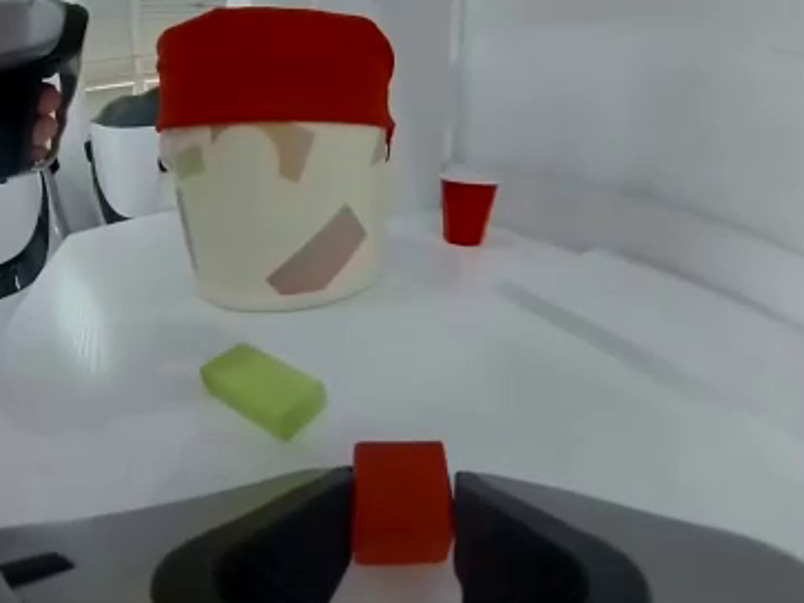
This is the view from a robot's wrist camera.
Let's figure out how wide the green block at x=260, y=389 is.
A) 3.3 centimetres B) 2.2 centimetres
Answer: A
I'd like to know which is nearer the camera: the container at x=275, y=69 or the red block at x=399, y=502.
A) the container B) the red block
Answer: B
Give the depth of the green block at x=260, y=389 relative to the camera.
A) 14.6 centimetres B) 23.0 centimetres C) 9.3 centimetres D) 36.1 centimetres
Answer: A
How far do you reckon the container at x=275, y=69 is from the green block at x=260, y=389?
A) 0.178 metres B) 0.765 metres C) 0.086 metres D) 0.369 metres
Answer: A
